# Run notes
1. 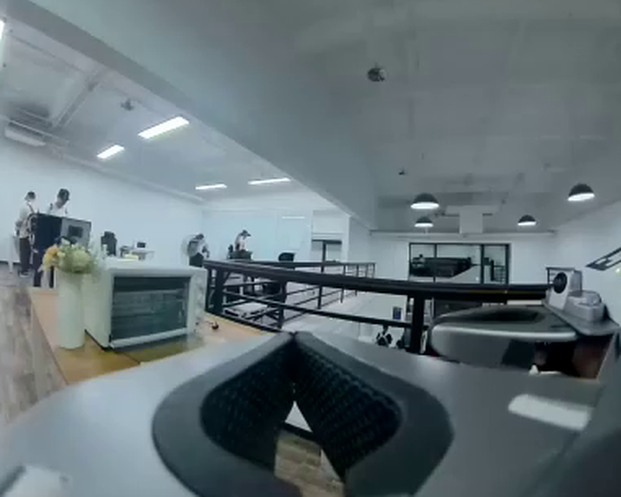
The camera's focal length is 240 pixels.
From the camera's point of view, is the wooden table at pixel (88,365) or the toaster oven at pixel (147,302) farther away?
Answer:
the toaster oven
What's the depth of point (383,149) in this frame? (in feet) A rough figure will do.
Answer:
about 15 ft
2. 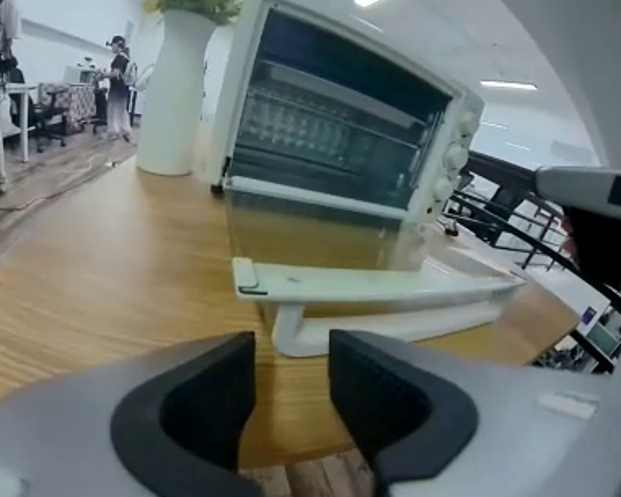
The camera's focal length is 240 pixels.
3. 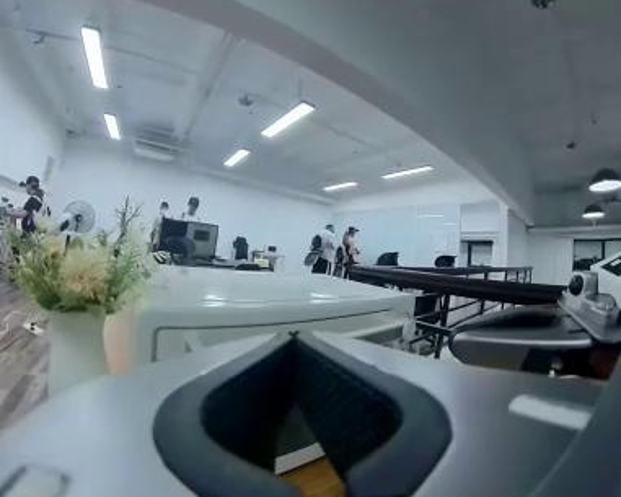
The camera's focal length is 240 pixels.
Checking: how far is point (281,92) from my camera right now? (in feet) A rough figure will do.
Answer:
about 11 ft
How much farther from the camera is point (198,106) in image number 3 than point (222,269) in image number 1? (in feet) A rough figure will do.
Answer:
6 ft
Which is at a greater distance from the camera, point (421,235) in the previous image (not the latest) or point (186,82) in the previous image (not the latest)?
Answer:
point (421,235) in the previous image (not the latest)
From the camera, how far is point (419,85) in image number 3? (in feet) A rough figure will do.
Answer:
about 5 ft
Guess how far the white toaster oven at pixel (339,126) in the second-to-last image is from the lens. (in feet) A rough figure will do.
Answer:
about 1 ft
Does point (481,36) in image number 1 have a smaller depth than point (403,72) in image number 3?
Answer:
no
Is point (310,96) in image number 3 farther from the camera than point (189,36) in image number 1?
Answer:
yes
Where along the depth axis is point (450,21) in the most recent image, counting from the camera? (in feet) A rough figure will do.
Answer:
about 5 ft
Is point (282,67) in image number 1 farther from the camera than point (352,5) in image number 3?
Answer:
yes
